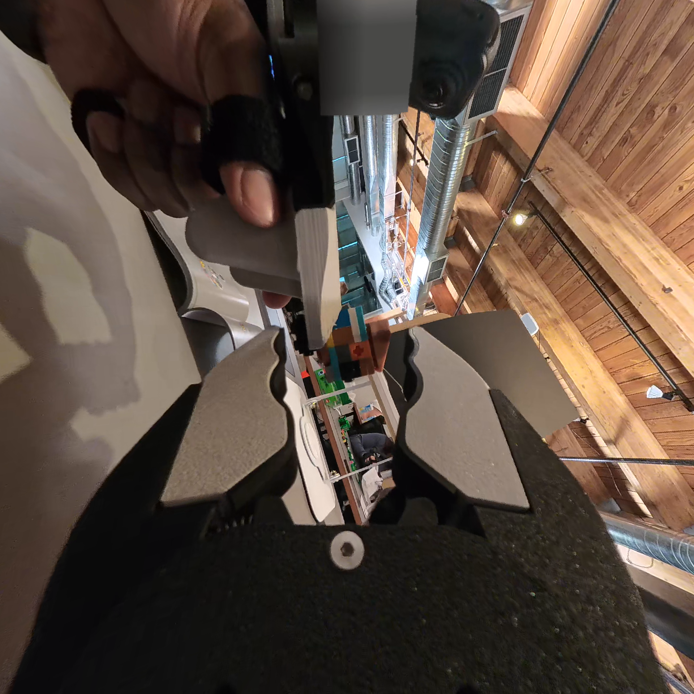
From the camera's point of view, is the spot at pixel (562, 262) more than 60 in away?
Yep
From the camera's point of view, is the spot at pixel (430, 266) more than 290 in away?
Nope
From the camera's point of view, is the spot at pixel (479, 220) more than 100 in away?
Yep
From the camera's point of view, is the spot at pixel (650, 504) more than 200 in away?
Nope
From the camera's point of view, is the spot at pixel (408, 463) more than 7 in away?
Nope
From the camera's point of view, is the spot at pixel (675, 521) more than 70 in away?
Yep
